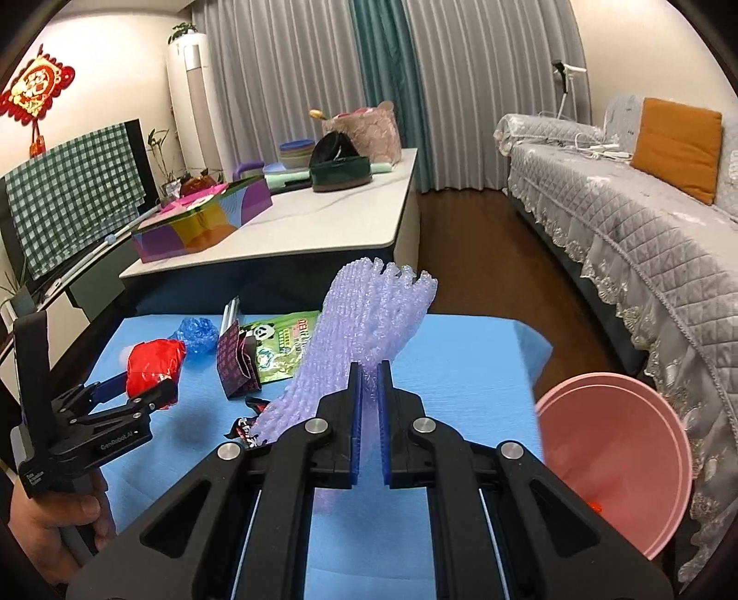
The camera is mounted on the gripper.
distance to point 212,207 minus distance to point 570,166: -27.3 centimeters.
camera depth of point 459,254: 113.3 centimeters.
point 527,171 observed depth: 103.1 centimeters.
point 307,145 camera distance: 76.7 centimeters.
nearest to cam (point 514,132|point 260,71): Point 514,132.
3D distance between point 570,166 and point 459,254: 59.3 centimeters.
